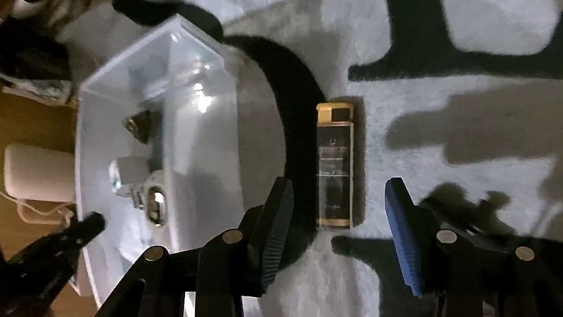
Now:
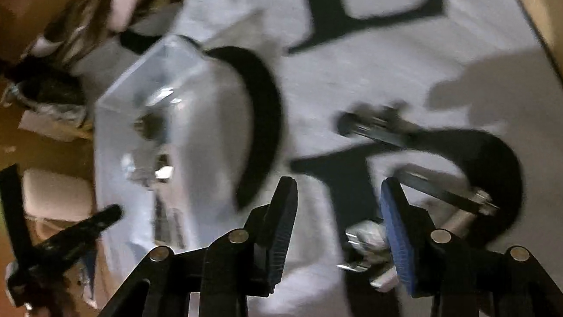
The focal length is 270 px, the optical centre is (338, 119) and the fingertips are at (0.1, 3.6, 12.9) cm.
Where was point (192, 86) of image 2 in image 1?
[204, 87]
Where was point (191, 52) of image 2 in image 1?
[205, 44]
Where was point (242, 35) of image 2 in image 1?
[283, 24]
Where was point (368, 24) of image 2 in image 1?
[471, 61]
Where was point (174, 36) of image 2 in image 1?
[184, 20]
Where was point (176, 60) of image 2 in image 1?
[185, 50]
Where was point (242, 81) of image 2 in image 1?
[276, 97]
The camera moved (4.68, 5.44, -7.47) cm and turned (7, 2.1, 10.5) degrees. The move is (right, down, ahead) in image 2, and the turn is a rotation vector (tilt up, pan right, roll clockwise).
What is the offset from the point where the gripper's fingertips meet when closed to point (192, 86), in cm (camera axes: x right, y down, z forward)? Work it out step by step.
Match in image 1: (204, 87)
Lens distortion: noticeable, but triangulation still works here
Without the rotation = (204, 87) rotated by (-7, -2.1, -10.5) degrees = (191, 146)
Shift in y = 146 − 86 = 60 px
Pixels from centre = 146 − 119 = 27 px
Depth = (focal length × move down − pixels from centre × move ahead) / shift = (270 × 5.44 − 27 × (-7.47)) / 60 = (1468.8 − (-201.69)) / 60 = 1670.49 / 60 = 27.8 cm
Right of the camera ≈ -16.9 cm
Down from the camera ≈ -3.9 cm
Offset = (right, down, depth) − fingertips = (-16.9, -3.9, 27.8) − (0.1, 3.6, 12.9) = (-17.0, -7.5, 14.9) cm
Between the fingers? no
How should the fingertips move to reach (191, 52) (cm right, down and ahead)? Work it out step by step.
Match in image 1: (205, 44)
Lens distortion: too large to triangulate
Depth by eye ≈ 23.9 cm
Right of the camera ≈ -14.9 cm
Down from the camera ≈ -6.8 cm
Offset = (right, down, depth) − fingertips = (-14.9, -6.8, 23.9) − (0.1, 3.6, 12.9) = (-15.0, -10.4, 11.0) cm
Between the fingers? no
